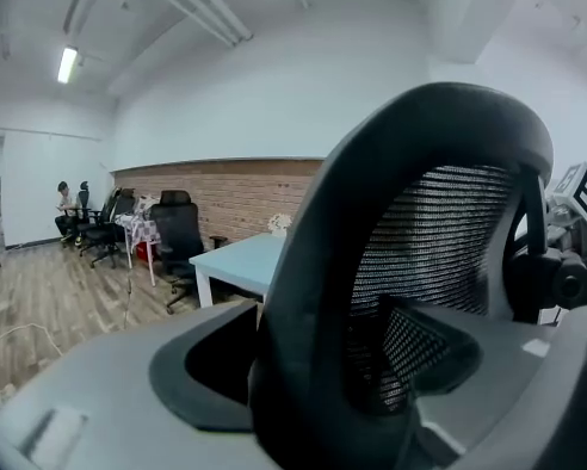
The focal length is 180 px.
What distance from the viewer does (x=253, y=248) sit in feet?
4.14

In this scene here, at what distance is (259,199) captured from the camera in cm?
170.4

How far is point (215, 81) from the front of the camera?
5.048ft

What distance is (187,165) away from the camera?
2053 mm

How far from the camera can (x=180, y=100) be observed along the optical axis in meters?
1.79

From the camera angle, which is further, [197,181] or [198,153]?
[197,181]

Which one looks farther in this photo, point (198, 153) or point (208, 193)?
point (208, 193)

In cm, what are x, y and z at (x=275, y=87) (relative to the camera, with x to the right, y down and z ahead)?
(-20.7, -128.5, 129.9)

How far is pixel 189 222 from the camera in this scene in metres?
1.96

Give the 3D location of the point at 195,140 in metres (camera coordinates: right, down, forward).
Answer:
(-1.127, -1.017, 1.761)

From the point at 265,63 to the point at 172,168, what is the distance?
5.899ft

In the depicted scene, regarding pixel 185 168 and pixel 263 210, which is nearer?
pixel 263 210

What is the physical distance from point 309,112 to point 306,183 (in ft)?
1.91

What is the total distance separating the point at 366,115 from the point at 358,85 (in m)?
0.27

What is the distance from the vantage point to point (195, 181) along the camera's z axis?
2.04 m

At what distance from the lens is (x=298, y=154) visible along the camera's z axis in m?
1.34

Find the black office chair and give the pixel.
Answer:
(418, 270)

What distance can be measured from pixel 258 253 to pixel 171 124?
2177 mm
